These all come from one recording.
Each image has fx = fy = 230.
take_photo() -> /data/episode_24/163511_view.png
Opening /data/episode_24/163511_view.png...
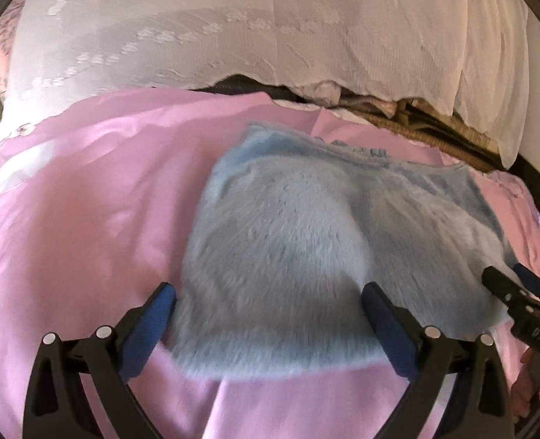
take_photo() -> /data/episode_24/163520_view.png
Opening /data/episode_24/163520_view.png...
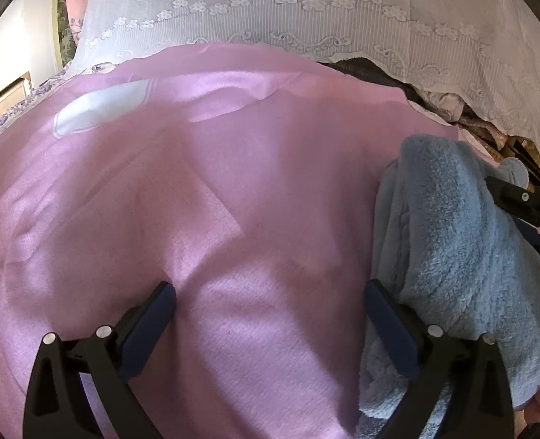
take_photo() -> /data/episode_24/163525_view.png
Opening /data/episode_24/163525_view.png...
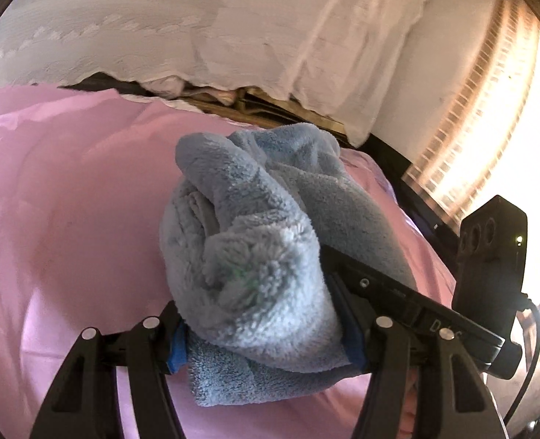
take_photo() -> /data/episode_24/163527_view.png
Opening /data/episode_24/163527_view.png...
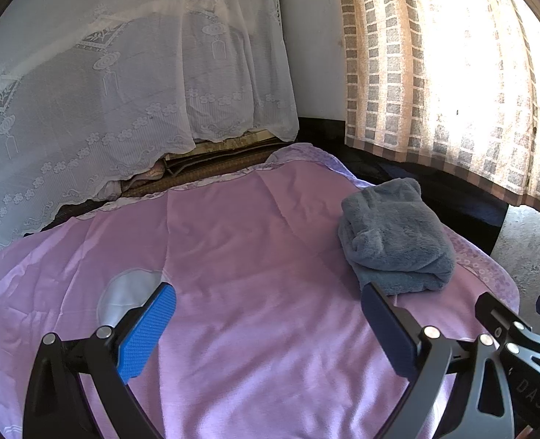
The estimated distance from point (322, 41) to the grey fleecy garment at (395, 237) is 83 cm.
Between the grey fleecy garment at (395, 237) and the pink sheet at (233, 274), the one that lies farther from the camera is the pink sheet.
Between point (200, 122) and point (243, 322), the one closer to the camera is point (243, 322).
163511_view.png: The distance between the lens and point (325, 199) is 15 cm.
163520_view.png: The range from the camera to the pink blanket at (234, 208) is 13 cm.
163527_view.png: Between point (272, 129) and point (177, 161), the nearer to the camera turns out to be point (177, 161).
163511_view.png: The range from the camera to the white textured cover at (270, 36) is 39 cm.
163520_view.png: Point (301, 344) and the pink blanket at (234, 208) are 8 cm apart.
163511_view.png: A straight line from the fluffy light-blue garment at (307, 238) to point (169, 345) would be 10 cm long.
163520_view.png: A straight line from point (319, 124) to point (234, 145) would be 9 cm long.
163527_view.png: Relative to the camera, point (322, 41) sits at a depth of 68 cm.
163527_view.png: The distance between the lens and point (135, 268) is 37 cm.
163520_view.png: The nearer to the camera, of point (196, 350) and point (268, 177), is point (196, 350).
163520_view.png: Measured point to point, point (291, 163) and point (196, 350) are 14 cm apart.
